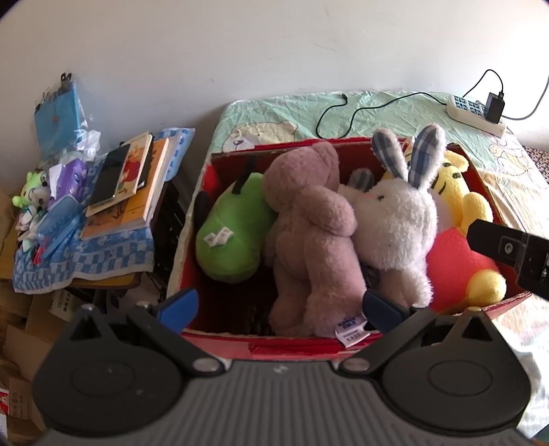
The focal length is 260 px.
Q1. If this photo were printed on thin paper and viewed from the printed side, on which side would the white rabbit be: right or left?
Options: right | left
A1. right

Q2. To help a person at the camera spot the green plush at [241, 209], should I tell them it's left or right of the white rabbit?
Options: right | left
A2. left

